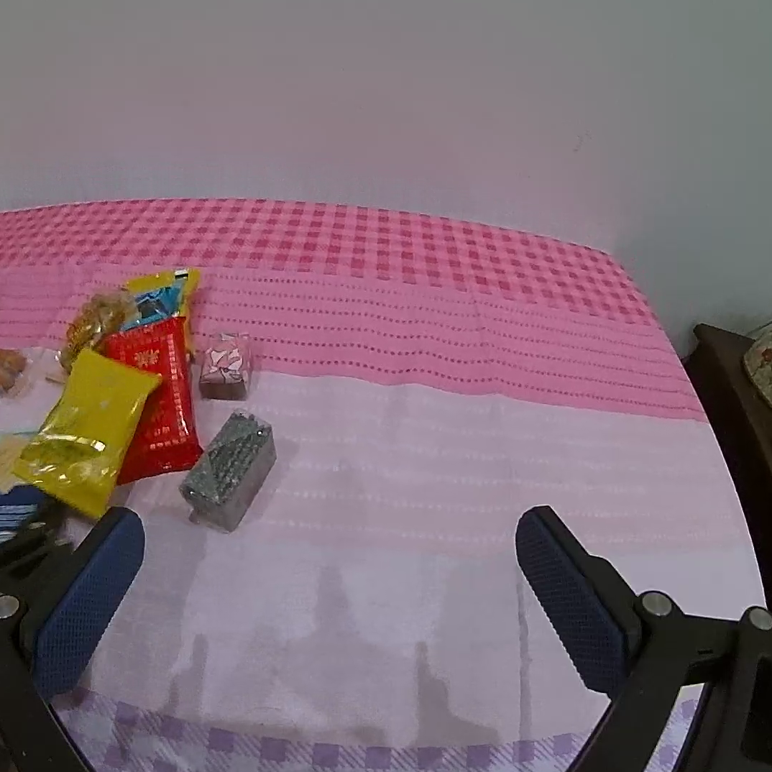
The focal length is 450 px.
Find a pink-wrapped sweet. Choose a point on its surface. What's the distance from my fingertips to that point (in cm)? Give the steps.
Where the fingertips would meet: at (335, 505), depth ≈ 12.9 cm
Pink-wrapped sweet: at (226, 356), depth ≈ 30.6 cm
Forward = object depth - fingertip depth = 30.6 - 12.9 = 17.7 cm
Right of the fingertips ≈ -7.5 cm
Down from the fingertips ≈ -5.5 cm
Straight-line distance = √(forward² + right² + down²) = √(17.7² + (-7.5)² + (-5.5)²) = 20.0 cm
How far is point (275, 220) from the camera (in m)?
0.491
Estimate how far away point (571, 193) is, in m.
0.467
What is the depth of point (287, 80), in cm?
41.8
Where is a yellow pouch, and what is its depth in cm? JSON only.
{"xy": [74, 456], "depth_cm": 23.3}
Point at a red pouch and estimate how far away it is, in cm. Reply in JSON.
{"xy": [166, 443], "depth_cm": 26.1}
